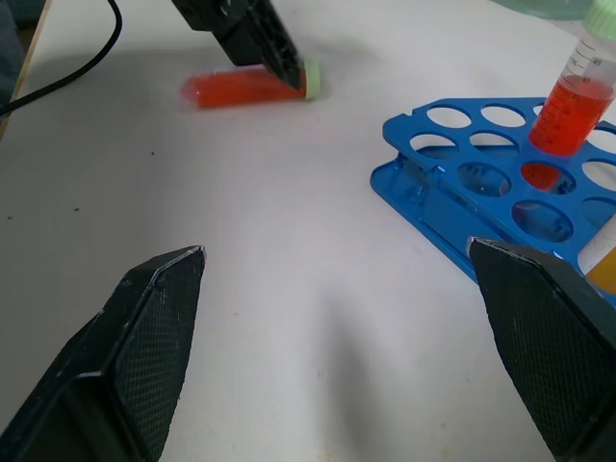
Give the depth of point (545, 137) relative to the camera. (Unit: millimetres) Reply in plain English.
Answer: 213 mm or so.
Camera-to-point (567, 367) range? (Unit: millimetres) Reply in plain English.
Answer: Close to 64 mm.
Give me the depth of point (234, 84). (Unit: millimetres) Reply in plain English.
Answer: 302 mm or so.
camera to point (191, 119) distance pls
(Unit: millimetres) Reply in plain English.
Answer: It's 294 mm away.
